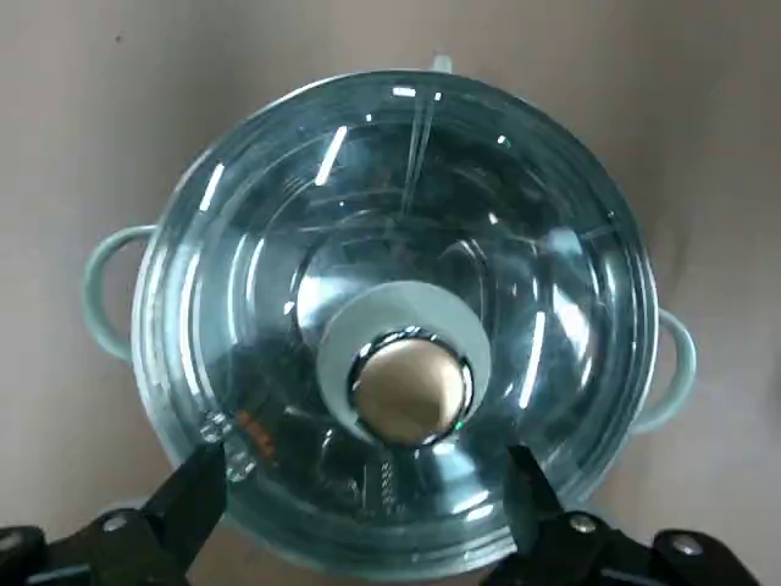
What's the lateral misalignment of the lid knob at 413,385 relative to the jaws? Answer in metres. right 0.015
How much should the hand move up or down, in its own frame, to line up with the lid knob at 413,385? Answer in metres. up 0.021
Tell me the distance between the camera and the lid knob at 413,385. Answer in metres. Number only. 0.161
